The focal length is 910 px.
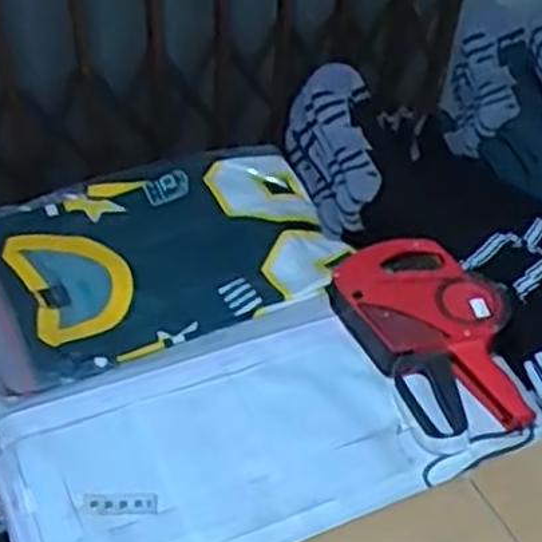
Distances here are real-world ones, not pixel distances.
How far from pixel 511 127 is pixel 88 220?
515 mm

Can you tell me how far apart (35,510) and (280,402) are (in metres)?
0.238

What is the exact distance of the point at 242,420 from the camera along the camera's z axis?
31.80 inches

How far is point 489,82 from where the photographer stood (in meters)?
1.209

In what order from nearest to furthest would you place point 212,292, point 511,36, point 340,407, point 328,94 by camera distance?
point 340,407 → point 212,292 → point 328,94 → point 511,36

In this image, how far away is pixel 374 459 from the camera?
30.53 inches

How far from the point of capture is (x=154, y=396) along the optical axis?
0.817 metres

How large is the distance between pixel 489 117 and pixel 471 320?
383 millimetres

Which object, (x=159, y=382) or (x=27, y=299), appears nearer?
(x=159, y=382)

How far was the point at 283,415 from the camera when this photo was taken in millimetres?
813

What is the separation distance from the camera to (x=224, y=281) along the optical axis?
931 millimetres

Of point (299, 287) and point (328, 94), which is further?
point (328, 94)

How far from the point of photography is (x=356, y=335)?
86.6cm

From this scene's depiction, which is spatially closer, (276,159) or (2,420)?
(2,420)

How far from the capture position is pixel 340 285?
87.8 centimetres

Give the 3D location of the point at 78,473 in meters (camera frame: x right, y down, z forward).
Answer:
(-0.162, 0.170, 0.748)

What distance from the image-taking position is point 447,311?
86.0 cm

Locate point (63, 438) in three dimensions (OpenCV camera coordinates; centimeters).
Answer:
(-17.9, 14.4, 77.1)

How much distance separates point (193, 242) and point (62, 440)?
0.941ft

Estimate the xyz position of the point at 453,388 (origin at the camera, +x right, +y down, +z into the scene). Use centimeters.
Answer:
(16.7, 10.9, 83.6)

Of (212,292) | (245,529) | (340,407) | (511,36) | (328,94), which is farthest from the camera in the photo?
(511,36)

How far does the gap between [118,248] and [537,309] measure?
17.11 inches

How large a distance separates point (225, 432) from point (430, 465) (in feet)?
0.591
